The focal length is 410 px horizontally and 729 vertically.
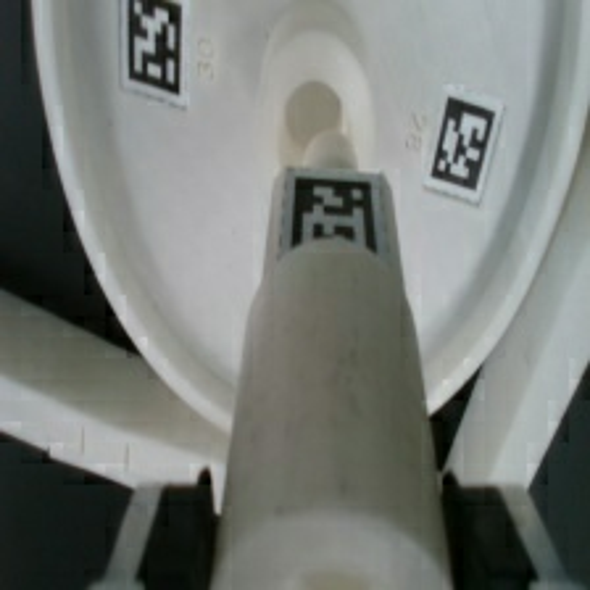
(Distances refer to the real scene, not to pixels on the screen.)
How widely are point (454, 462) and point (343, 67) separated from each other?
144 mm

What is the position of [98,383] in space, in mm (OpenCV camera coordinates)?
(-97, 25, 202)

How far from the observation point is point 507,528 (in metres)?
0.07

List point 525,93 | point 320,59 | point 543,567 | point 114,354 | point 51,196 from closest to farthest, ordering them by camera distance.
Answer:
point 543,567, point 320,59, point 525,93, point 51,196, point 114,354

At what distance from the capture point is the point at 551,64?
0.521 ft

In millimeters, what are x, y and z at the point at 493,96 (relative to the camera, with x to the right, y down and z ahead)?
(77, -43, 166)

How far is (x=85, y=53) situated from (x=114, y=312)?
0.243 ft

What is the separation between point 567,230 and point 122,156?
0.18m

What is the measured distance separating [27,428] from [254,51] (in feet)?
0.47

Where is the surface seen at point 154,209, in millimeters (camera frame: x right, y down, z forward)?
(-64, -20, 185)

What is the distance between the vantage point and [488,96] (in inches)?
6.53

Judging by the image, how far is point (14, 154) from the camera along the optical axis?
18.3cm

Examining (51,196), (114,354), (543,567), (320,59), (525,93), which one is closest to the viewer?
(543,567)

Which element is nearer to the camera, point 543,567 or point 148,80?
point 543,567

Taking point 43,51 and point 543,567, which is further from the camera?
point 43,51

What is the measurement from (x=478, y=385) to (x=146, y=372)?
16.8 centimetres

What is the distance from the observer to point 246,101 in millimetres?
169

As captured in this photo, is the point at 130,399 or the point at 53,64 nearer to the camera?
the point at 53,64

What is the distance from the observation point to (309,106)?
16.4cm

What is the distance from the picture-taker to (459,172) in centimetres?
17.6

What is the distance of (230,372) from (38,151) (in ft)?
0.33

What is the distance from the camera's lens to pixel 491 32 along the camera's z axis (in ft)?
0.52

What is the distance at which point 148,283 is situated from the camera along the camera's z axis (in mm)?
195
